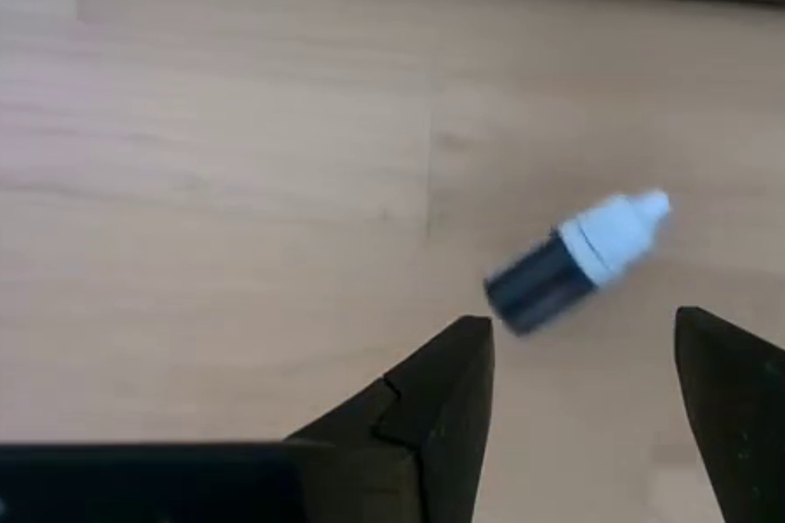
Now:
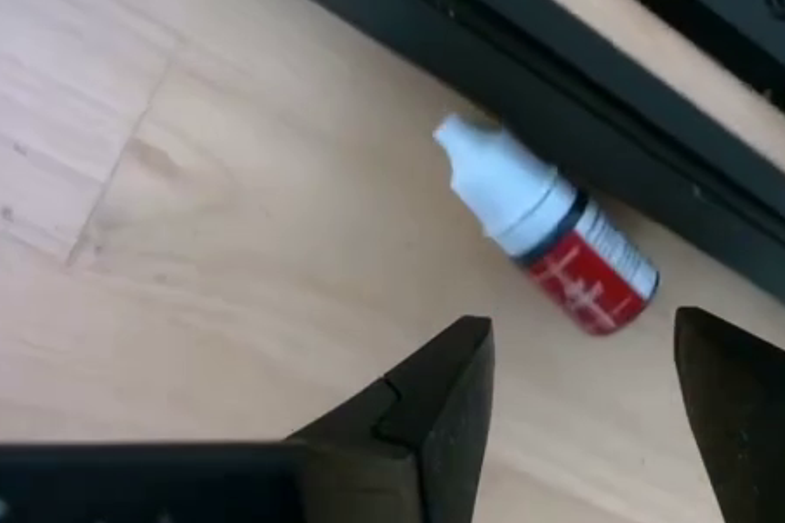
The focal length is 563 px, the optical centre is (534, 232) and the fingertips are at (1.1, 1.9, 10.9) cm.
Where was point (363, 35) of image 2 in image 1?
out of view
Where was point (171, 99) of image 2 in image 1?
[447, 97]
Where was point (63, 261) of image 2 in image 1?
[424, 234]
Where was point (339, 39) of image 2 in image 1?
[543, 1]
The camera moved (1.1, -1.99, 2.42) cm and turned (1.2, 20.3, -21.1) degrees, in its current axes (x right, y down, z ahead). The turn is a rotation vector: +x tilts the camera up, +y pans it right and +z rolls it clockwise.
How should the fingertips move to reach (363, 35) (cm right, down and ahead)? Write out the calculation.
Same point in image 1: out of view, so can't triangulate
Depth by eye ≈ 9.8 cm
Right of the camera = (x − centre x) × depth ÷ focal length = (363 − 534) × 9.8 ÷ 563 = -3.0 cm
Down from the camera = (y − centre y) × depth ÷ focal length = (35 − 232) × 9.8 ÷ 563 = -3.4 cm
Offset = (right, down, depth) − fingertips = (-3.0, -3.4, 9.8) − (1.1, 1.9, 10.9) = (-4.1, -5.3, -1.1) cm
Between the fingers? no
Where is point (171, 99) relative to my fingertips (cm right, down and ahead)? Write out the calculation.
Same point in image 1: (447, 97)
Lens distortion: small
Corrected for the turn = (447, 97) rotated by (-1.2, -20.3, 21.1) degrees = (289, 32)
Parallax in x = 289 − 171 = 118 px
Pixels from centre = 289 − 534 = -245 px
Depth = (focal length × move right − pixels from centre × move ahead) ÷ parallax = (563 × 1.1 − (-245) × 2.42) ÷ 118 = (619.3 − (-592.9)) ÷ 118 = 1212.2 ÷ 118 = 10.3 cm
Right of the camera = (x − centre x) × depth ÷ focal length = (171 − 534) × 10.3 ÷ 563 = -6.6 cm
Down from the camera = (y − centre y) × depth ÷ focal length = (99 − 232) × 10.3 ÷ 563 = -2.4 cm
Offset = (right, down, depth) − fingertips = (-6.6, -2.4, 10.3) − (1.1, 1.9, 10.9) = (-7.7, -4.3, -0.6) cm
Between the fingers? no
